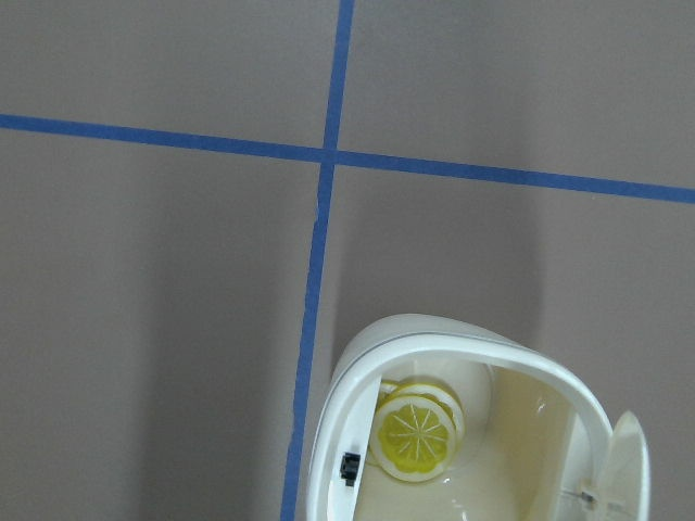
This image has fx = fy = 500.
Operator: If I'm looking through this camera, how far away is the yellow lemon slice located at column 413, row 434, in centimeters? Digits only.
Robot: 33.7
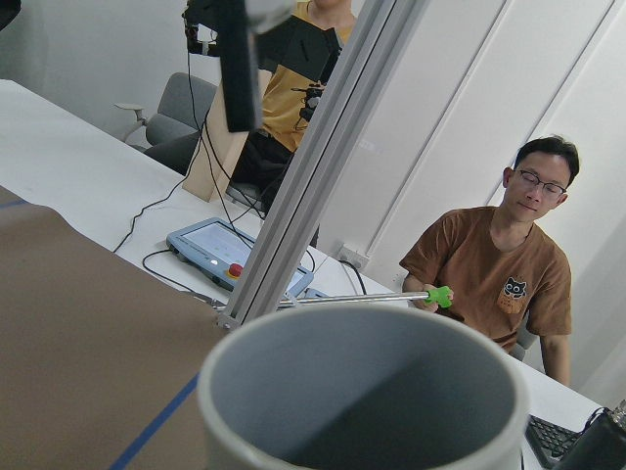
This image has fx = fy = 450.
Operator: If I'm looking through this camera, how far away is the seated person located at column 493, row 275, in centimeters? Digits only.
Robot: 150.8
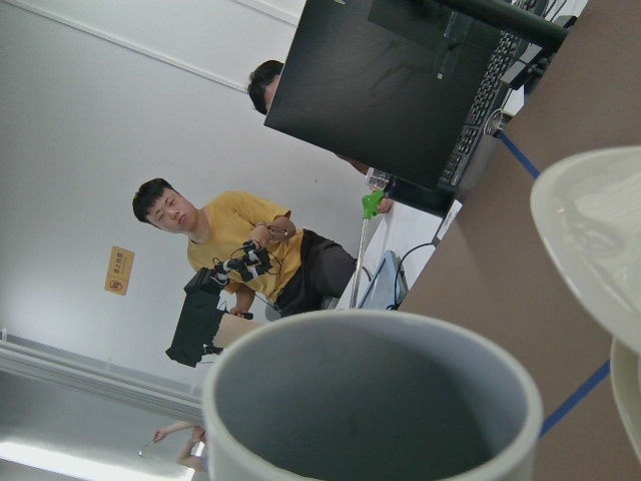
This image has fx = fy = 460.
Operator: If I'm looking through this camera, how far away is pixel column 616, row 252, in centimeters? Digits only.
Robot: 13.5
